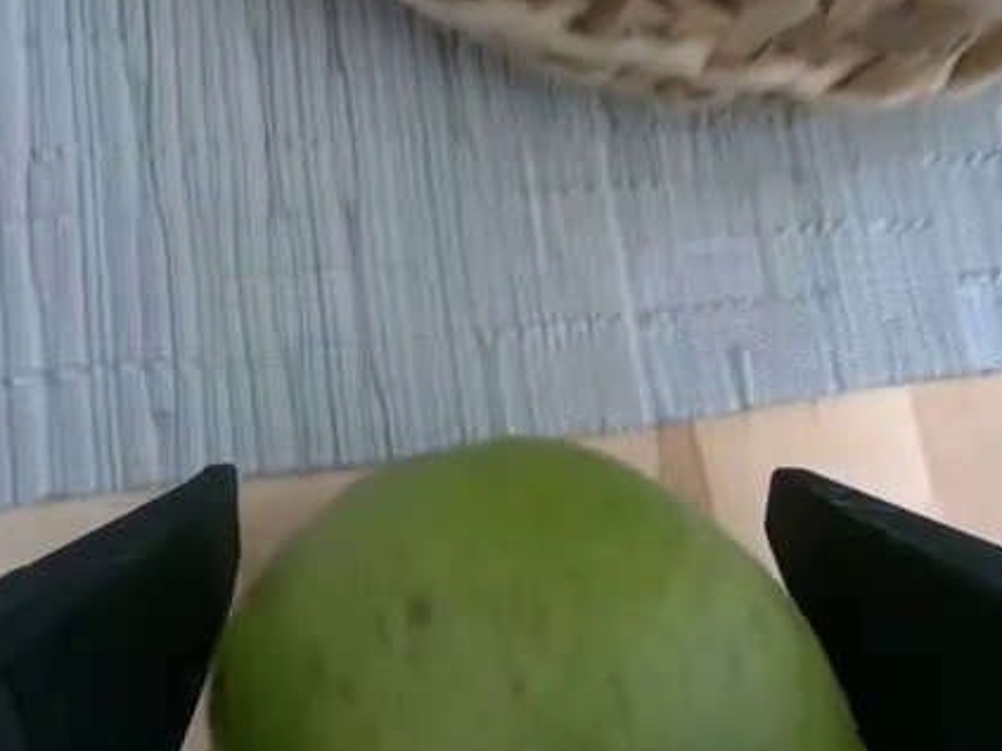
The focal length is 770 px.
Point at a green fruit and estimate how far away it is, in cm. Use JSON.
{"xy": [510, 628], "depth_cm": 7.2}
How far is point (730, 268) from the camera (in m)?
0.139
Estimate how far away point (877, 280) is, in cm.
14.4
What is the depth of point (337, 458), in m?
0.123
